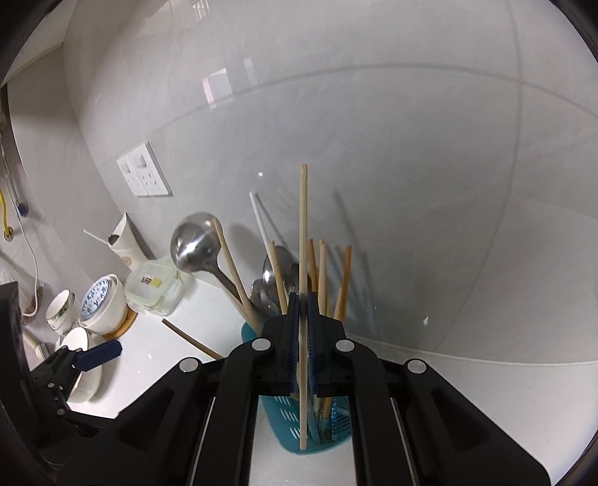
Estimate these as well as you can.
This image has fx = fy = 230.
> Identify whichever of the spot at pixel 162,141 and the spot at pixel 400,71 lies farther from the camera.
spot at pixel 162,141
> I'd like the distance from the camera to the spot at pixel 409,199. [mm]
152
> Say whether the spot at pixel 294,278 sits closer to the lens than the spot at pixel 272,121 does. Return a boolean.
False
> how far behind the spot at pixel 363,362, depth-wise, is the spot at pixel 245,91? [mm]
76
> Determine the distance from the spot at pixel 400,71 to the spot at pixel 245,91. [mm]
114
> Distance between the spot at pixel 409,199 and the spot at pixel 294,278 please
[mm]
137
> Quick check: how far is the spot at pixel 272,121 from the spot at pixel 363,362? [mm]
167
